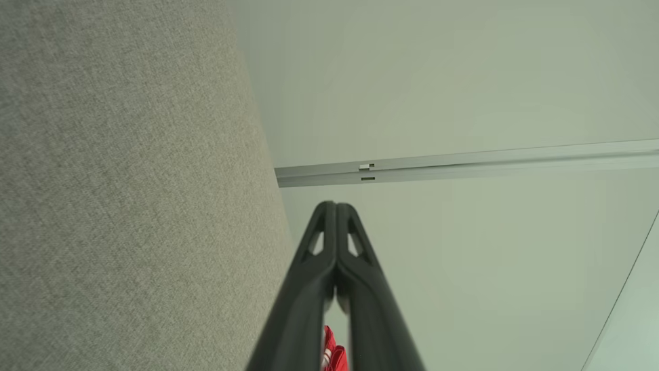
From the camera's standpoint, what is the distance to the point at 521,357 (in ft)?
3.332

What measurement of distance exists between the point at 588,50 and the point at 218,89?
0.643m

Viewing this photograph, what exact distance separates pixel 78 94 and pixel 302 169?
0.655 meters

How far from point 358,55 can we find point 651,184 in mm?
663

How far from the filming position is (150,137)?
190mm

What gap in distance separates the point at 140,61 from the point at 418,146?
62.1cm

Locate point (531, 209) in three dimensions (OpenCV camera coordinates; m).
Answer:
(0.461, 0.057, 0.765)

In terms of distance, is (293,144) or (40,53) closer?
(40,53)

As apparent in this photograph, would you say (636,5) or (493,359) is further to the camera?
(493,359)

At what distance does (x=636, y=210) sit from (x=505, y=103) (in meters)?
0.395

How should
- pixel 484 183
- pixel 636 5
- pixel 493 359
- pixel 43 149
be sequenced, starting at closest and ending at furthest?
pixel 43 149, pixel 636 5, pixel 484 183, pixel 493 359

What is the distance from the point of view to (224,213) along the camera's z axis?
0.271 m

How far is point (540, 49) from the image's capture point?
60.1cm

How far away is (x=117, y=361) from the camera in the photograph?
0.157 metres

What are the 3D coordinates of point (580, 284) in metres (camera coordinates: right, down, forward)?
(0.641, 0.253, 0.842)

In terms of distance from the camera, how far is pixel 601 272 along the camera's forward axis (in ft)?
2.669

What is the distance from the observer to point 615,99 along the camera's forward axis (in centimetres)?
61.9

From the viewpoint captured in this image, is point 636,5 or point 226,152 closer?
point 226,152

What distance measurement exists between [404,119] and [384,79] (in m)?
0.094

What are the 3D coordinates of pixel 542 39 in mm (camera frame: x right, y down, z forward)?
(372, -254, 591)

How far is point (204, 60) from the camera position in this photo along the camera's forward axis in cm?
26.2

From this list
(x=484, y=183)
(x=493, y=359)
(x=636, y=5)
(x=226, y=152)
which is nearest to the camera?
(x=226, y=152)

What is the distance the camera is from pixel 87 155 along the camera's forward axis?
147mm
